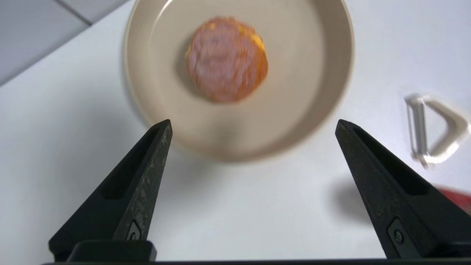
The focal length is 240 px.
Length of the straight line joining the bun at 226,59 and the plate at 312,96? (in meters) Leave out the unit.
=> 0.096
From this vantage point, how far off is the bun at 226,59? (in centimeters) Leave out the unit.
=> 21.1
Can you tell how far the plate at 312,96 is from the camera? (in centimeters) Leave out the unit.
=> 24.0
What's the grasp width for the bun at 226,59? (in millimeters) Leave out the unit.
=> 74
